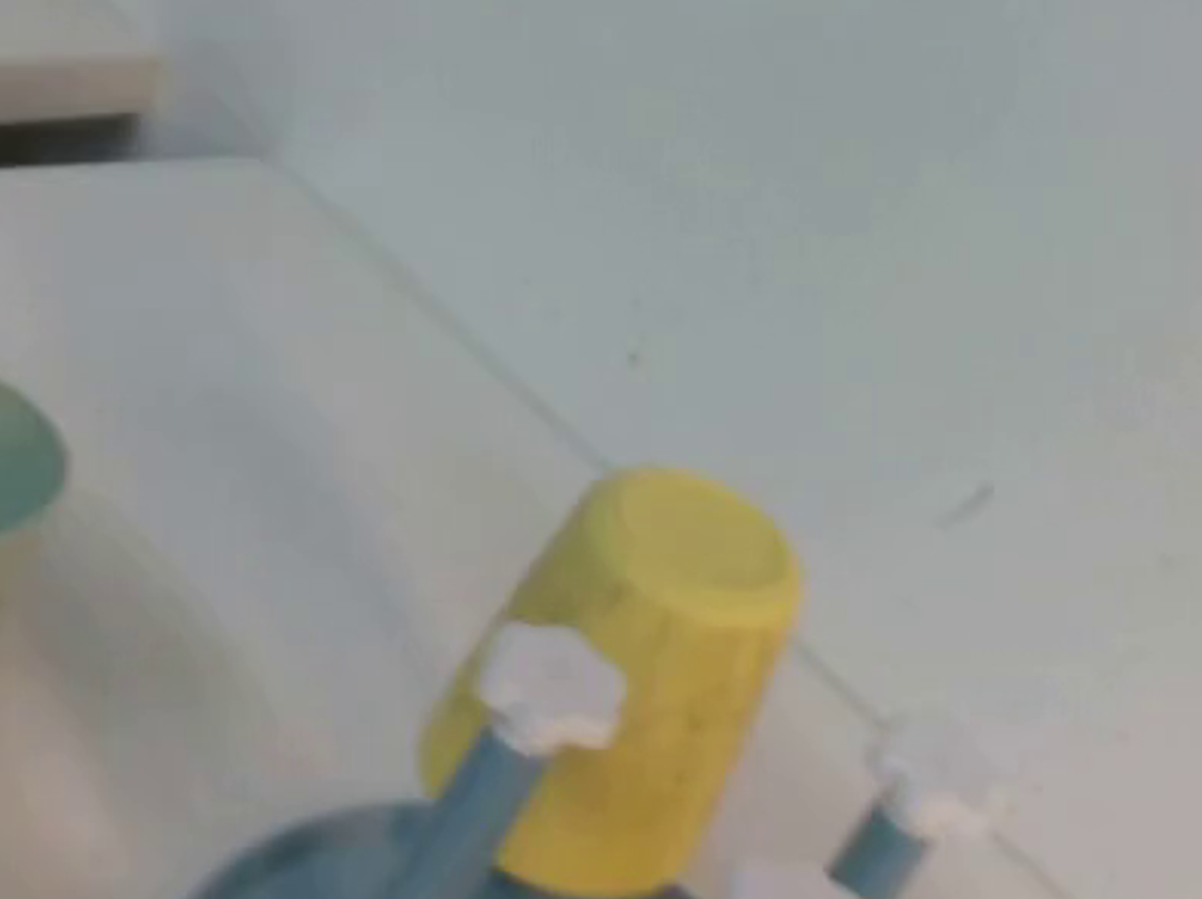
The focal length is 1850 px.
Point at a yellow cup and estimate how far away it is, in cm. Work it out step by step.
Location: (668, 570)
Edge pixels: (535, 886), (705, 479)
Size in pixels = sqrt((705 - 535)**2 + (886 - 479)**2) = 441 px
Real size ~ 10.4 cm
Distance = focal length * real size / size in pixels = 1850 * 10.4 / 441 = 43.6 cm
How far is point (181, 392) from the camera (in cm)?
63.8
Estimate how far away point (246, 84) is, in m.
0.83
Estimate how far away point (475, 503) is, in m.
0.65
